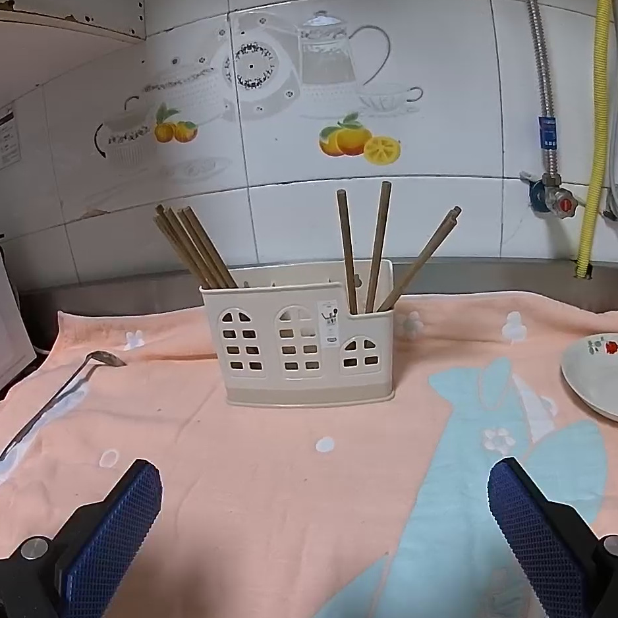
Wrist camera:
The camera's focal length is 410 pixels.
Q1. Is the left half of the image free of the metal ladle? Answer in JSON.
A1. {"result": "no"}

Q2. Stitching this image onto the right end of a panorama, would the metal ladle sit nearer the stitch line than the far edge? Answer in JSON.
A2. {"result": "yes"}

